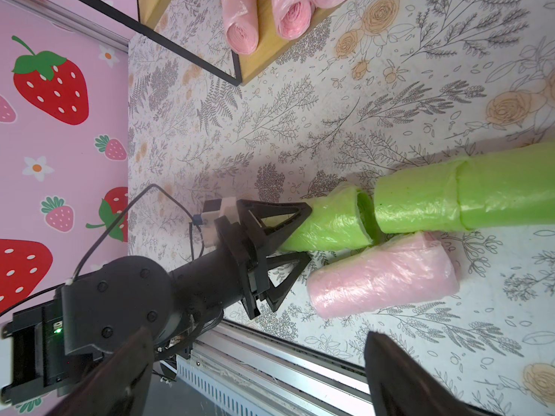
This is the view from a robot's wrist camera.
The horizontal offset in the image from the tool tip to the outermost pink roll at <400, 272> is 12.6 cm right.
Distance from the fingertips to the green roll at <341, 226>: 18.4 cm.
Measured along the approach axis, the fingertips are short of the outermost pink roll at <400, 272> by 11.2 cm.
